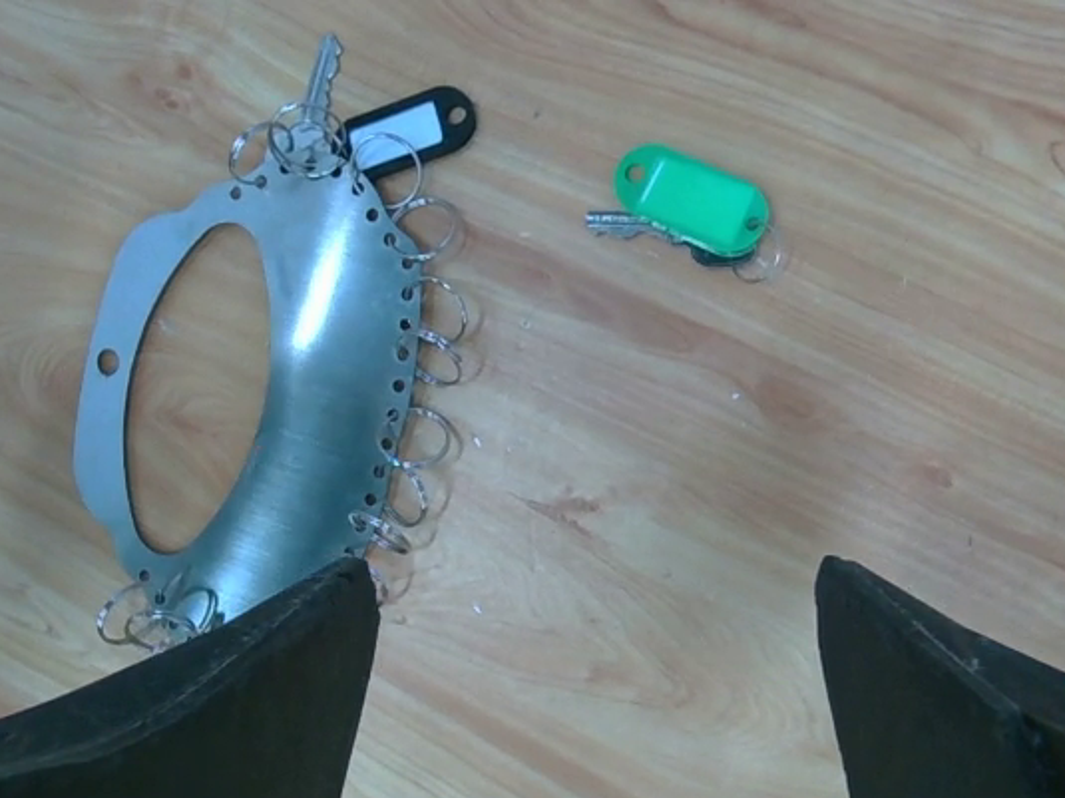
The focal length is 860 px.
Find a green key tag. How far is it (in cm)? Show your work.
Location: (707, 207)
Edge pixels: (617, 169), (764, 231)
Span in the image = sqrt((764 - 617)**2 + (231 - 169)**2) = 160 px
Physical span ~ 4.8 cm
Distance = focal length * physical span / span in the image = 860 * 4.8 / 160 = 25.8 cm
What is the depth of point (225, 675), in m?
0.092
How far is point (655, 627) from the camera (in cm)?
26.8
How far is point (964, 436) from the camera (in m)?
0.249
